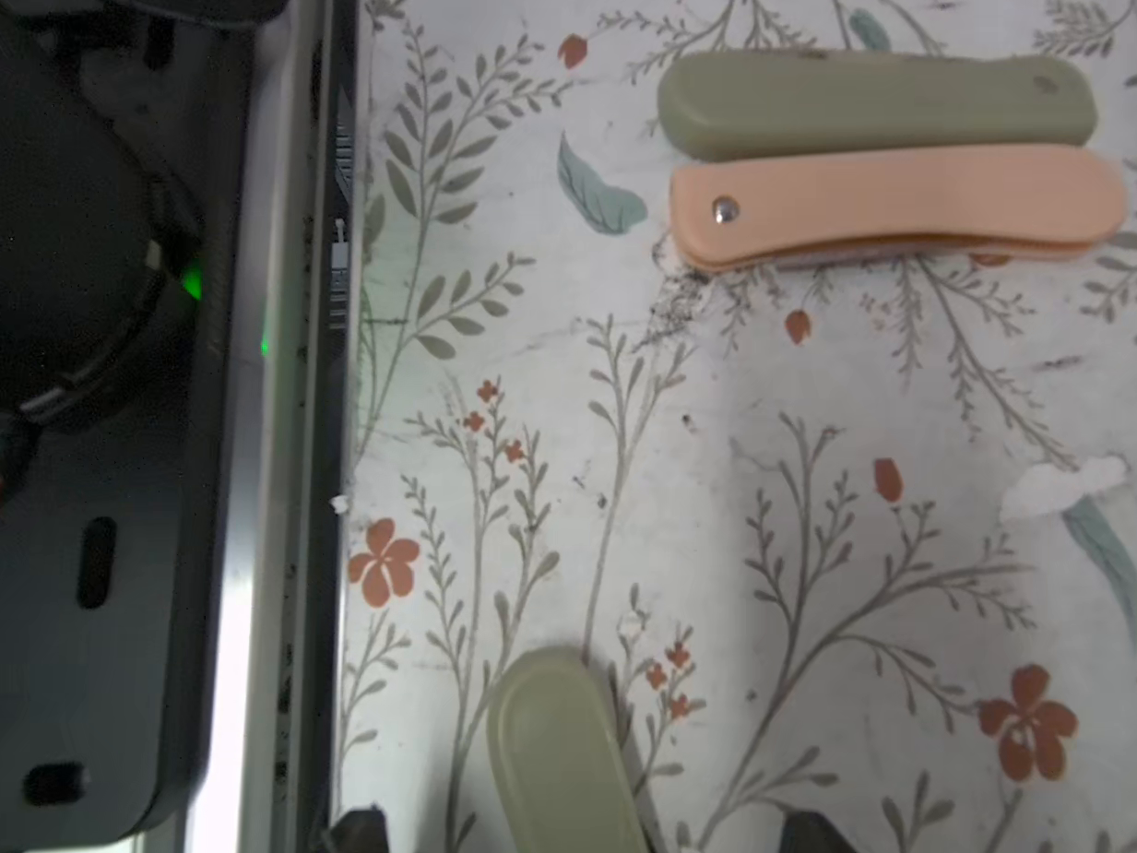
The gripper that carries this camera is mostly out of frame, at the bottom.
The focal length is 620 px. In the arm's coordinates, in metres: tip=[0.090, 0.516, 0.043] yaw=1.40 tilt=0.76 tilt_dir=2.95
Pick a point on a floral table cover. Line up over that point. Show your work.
Floral table cover: at (906, 538)
Going straight down, the gripper lands at: (583, 833)
Gap right in the image ≈ 0.066 m
Gap up in the image ≈ 0.052 m
Image right, in the arm's axes = (cos(yaw), sin(yaw)) = (cos(1.40), sin(1.40)) = (0.170, 0.985)
Image up, in the arm's axes = (-sin(yaw), cos(yaw)) = (-0.985, 0.170)
Move = gap right × image right + gap up × image up = 0.066 × (0.170, 0.985) + 0.052 × (-0.985, 0.170) = (-0.040, 0.074) m
Target = tip + move = (0.090, 0.516) + (-0.040, 0.074) = (0.050, 0.590) m
Length of the move = √((-0.040)² + 0.074²) = 0.084 m
Already lined up (within 0.02 m)? 0.084 ≥ 0.02, so no
